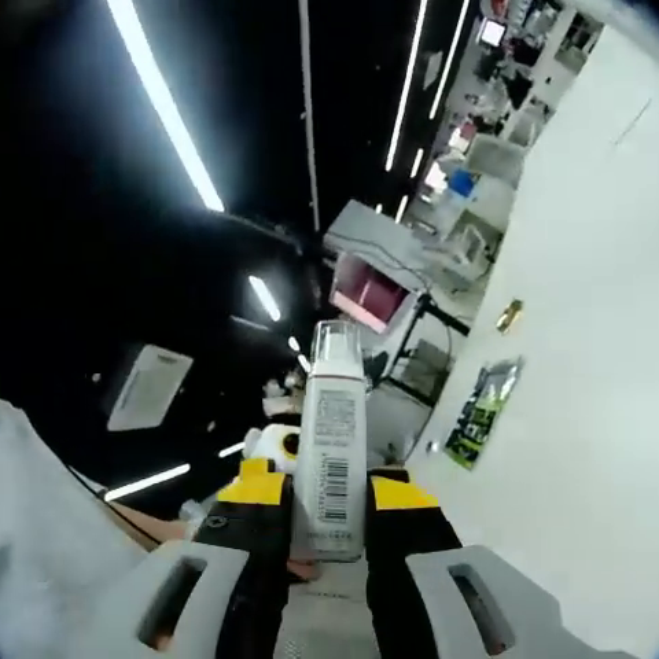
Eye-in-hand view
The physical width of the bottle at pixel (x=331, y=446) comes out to 2.6 cm.
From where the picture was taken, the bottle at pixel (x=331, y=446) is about 10.6 cm away.
